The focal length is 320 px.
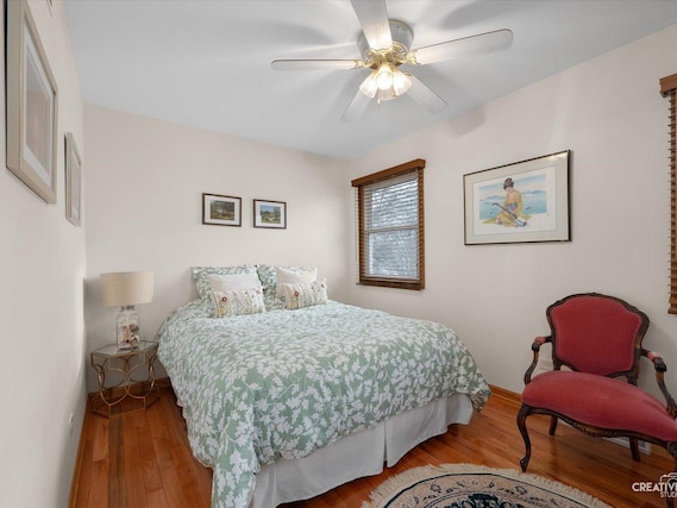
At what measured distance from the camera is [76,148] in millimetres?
2169

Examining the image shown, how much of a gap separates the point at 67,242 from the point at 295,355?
1377 millimetres

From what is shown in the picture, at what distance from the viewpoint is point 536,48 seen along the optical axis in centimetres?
214

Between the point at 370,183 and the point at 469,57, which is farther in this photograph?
the point at 370,183

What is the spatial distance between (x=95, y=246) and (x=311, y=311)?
198 centimetres

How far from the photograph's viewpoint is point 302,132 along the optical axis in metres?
3.53

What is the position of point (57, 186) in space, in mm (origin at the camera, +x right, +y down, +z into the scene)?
(-1227, -297, 1439)

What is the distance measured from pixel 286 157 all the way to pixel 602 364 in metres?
3.59

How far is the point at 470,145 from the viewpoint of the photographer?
3.03 m

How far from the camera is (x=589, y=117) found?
7.49 ft

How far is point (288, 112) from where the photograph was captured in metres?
3.03

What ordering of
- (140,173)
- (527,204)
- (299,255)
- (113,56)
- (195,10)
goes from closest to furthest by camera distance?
(195,10), (113,56), (527,204), (140,173), (299,255)

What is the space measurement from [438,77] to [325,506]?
9.48 ft

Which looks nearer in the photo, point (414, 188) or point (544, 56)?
point (544, 56)

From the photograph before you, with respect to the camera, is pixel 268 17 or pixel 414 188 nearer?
pixel 268 17

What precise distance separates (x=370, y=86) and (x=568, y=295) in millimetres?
2078

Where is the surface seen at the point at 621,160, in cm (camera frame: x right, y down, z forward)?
(190, -63, 214)

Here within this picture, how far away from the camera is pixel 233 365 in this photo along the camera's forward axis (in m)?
1.64

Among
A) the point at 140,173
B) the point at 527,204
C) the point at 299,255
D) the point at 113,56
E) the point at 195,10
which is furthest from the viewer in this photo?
the point at 299,255

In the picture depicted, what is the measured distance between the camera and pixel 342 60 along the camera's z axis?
2023mm

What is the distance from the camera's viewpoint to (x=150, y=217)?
124 inches

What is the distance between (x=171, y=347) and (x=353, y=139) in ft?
9.24

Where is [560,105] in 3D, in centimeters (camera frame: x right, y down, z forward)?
(169, -113, 242)
